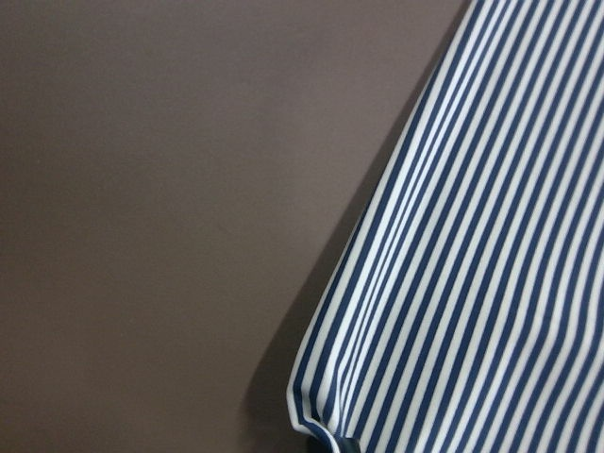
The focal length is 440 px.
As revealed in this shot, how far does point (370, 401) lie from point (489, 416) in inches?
1.90

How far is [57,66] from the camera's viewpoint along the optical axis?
197mm

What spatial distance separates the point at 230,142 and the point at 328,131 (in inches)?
1.67

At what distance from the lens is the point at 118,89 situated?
19.4 cm

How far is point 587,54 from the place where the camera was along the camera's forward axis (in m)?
0.198

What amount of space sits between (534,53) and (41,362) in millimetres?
249

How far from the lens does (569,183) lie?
0.637 feet

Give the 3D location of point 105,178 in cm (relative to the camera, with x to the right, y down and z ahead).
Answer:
(-8.4, -2.1, 18.8)

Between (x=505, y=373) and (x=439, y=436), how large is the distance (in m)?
0.037

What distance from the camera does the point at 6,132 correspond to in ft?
0.630

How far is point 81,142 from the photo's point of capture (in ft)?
0.625

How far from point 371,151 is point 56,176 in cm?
13.6

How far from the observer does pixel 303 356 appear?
0.560 feet

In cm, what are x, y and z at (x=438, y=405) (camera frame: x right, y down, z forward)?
(5.4, 7.0, 17.5)

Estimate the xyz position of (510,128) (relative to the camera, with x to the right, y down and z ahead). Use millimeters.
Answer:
(92, -44, 195)

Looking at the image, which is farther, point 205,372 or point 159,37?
point 159,37

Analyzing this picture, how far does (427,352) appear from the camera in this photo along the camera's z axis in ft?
0.587

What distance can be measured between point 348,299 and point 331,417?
0.146 feet

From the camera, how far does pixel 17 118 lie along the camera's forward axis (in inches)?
7.60

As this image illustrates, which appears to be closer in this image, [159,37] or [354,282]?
[354,282]
